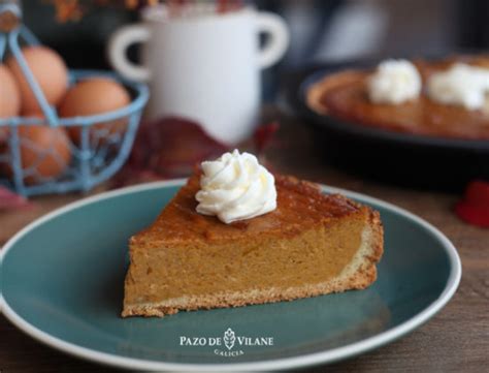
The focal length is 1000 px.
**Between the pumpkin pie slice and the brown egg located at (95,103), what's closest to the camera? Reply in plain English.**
The pumpkin pie slice is closer to the camera.

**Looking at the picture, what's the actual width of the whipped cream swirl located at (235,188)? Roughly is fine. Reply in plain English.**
Probably around 4 cm.

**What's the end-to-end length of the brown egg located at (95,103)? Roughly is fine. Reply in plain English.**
5 cm or so.

